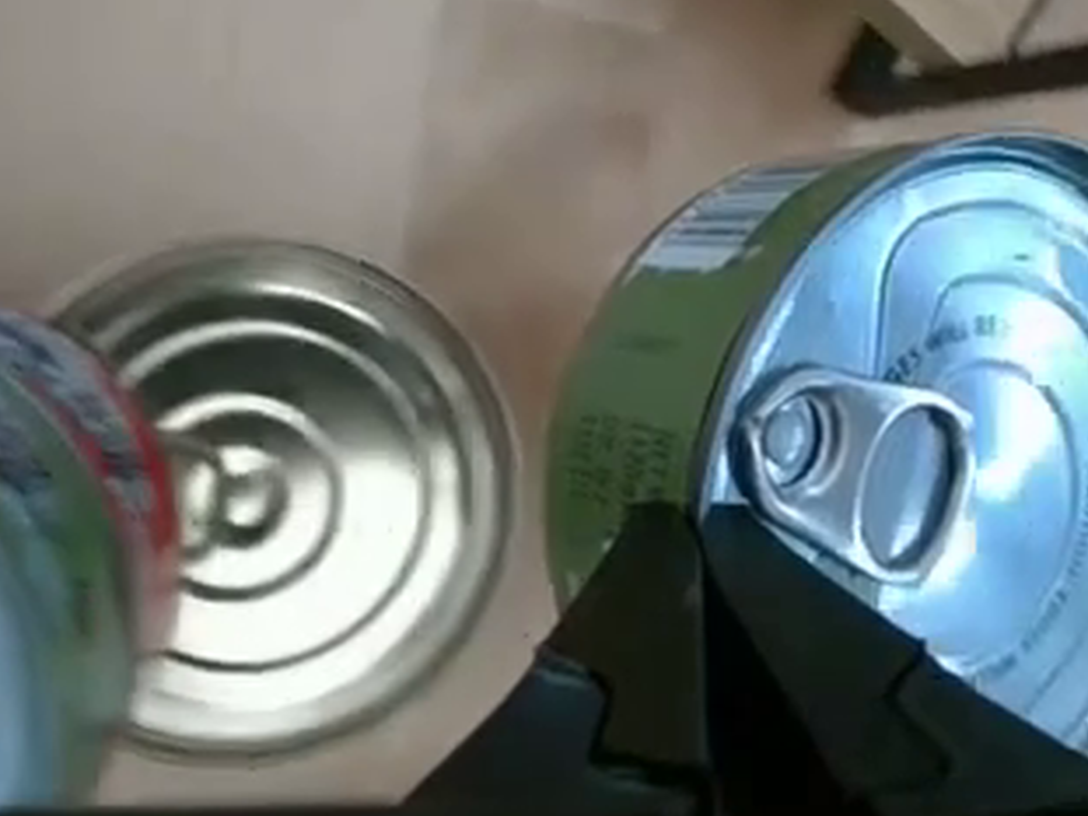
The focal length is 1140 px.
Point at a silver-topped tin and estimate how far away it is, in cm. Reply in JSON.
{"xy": [309, 383], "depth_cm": 18.5}
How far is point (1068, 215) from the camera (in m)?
0.133
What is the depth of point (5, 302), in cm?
20.6
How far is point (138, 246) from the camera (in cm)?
21.2
